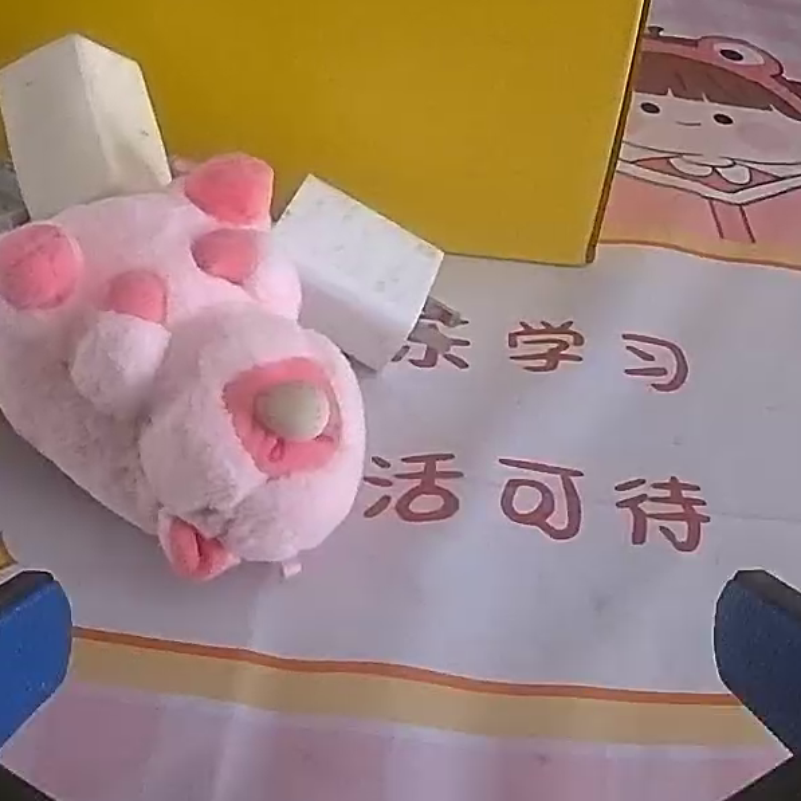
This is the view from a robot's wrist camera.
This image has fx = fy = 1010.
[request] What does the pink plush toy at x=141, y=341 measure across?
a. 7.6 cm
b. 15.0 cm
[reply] a
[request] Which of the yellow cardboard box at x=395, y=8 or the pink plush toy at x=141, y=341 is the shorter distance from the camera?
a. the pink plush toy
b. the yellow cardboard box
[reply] a
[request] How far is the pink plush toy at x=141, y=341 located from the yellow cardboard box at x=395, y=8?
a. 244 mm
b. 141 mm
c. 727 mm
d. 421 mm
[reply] b
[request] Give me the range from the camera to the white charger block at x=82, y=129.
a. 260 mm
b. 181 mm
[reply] a
